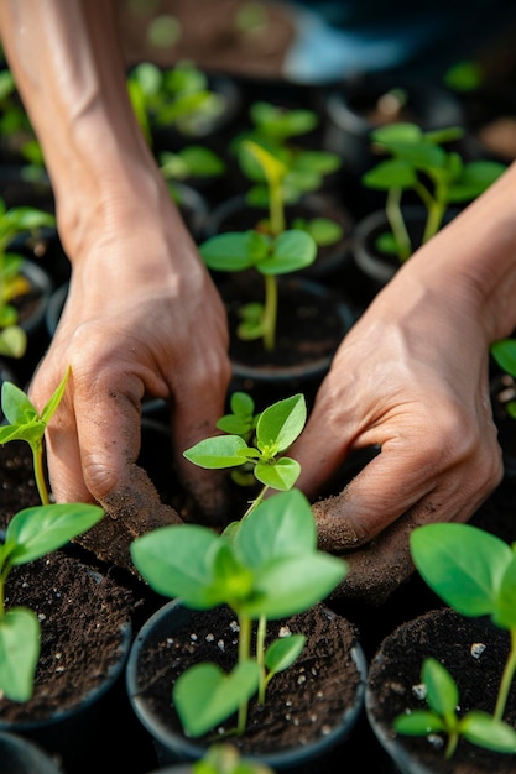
Checking the black plastic pot seen at (196, 748) against point (111, 356), the farther from the camera turns out to be point (111, 356).
Seen from the camera, point (375, 365) lies at a depth of 58.3cm.
The range from the camera to point (194, 555) is 45.6cm.
The camera is separated from point (339, 647) by 52.4cm.
The segment joining the black plastic pot seen at (196, 748) and point (111, 356) has a length of 16.3cm.
